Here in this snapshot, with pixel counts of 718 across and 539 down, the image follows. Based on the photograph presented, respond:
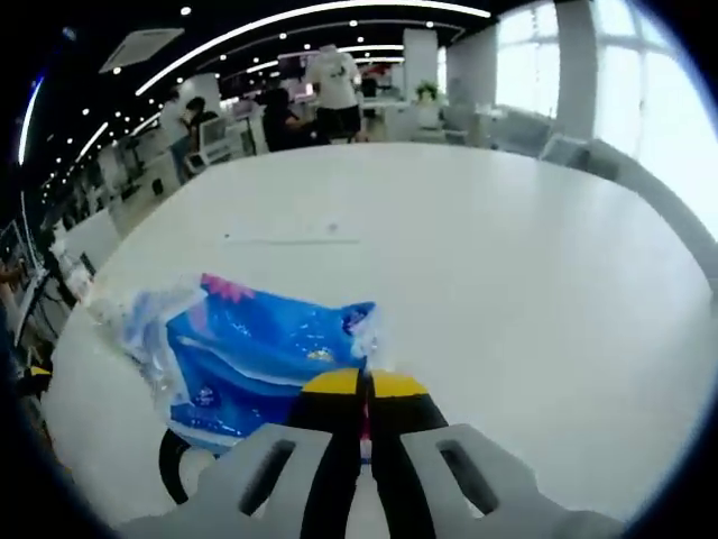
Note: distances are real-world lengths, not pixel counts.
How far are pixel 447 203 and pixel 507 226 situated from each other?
11.8 centimetres

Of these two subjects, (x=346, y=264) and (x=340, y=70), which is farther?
(x=340, y=70)

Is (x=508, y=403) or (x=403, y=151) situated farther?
(x=403, y=151)

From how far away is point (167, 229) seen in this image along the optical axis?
17.21 inches

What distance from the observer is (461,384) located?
0.566 ft

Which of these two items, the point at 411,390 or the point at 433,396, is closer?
the point at 411,390

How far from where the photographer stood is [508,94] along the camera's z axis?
7.919 feet

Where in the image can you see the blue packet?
[264, 359]

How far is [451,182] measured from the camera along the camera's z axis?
0.48m

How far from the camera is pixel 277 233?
1.196 ft

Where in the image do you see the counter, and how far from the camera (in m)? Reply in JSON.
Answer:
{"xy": [505, 292], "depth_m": 0.243}

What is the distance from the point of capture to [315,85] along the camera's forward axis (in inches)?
74.11

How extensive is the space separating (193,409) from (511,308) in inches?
12.79

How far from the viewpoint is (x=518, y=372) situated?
170mm

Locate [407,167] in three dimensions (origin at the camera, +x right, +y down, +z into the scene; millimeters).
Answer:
(111, -245, 556)

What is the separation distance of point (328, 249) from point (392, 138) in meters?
2.74

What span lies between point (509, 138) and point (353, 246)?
223.0 cm

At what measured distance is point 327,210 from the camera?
0.41 m

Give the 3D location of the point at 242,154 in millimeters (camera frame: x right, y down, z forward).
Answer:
(-1841, -1692, 3005)
